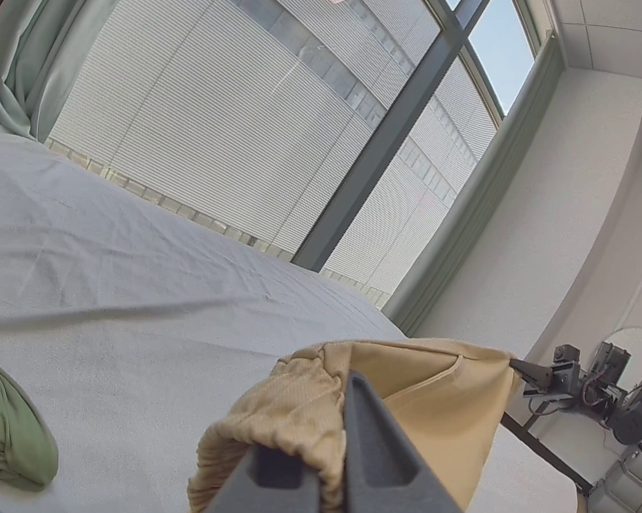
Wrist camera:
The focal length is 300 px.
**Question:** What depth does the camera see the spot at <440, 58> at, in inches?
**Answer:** Somewhere near 54.2 inches.

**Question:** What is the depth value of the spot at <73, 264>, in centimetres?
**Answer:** I'd say 44.6 centimetres.

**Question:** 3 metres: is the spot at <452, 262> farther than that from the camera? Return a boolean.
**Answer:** false

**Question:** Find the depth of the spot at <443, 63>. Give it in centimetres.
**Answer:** 135.5 centimetres from the camera.

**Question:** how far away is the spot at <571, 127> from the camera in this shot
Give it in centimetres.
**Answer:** About 175.8 centimetres from the camera.

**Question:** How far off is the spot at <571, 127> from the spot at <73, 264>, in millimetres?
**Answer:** Roughly 2936 millimetres.

